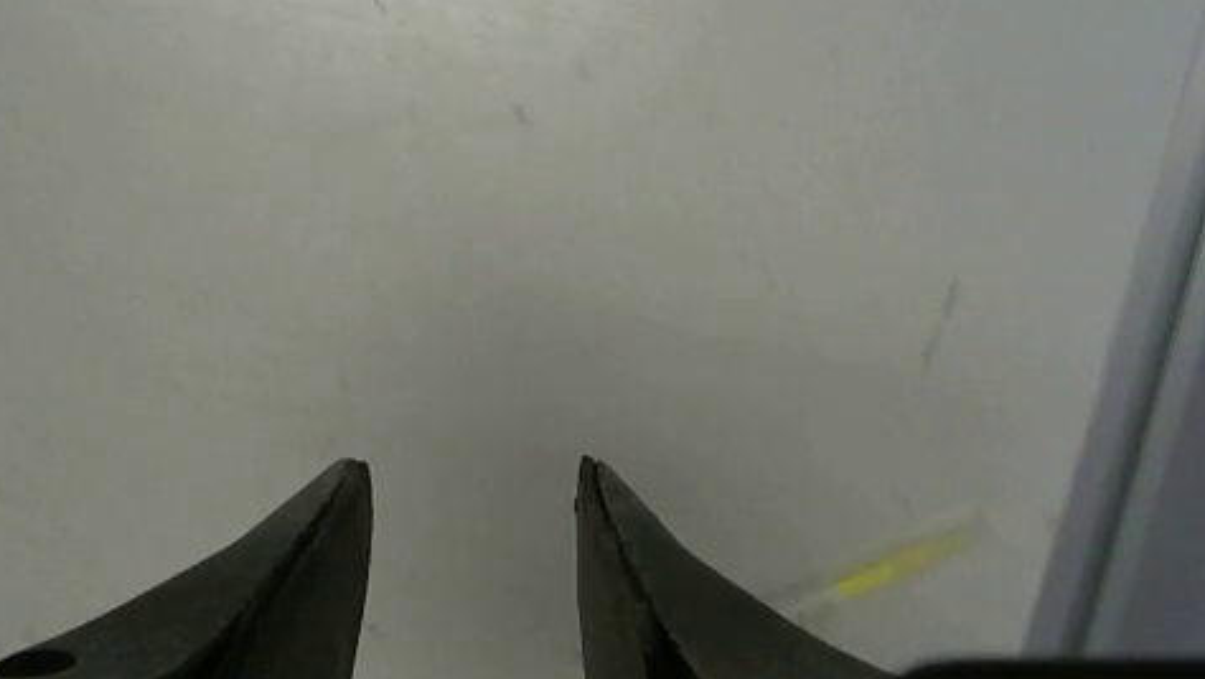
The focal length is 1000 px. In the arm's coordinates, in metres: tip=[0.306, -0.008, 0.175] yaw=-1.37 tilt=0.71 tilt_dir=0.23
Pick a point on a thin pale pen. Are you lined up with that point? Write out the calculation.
Thin pale pen: at (875, 565)
Where the gripper would land, going straight down: (510, 334)
Gap right in the image ≈ 0.119 m
Gap up in the image ≈ -0.075 m
Image right, in the arm's axes = (cos(yaw), sin(yaw)) = (cos(-1.37), sin(-1.37)) = (0.199, -0.980)
Image up, in the arm's axes = (-sin(yaw), cos(yaw)) = (0.980, 0.199)
Move = gap right · image right + gap up · image up = 0.119 · (0.199, -0.980) + (-0.075) · (0.980, 0.199) = (-0.050, -0.132) m
New position = tip + move = (0.306, -0.008) + (-0.050, -0.132) = (0.256, -0.140) m
Distance to move = √((-0.050)² + (-0.132)²) = 0.141 m
Lined up (within 0.02 m)? 0.141 ≥ 0.02, so no
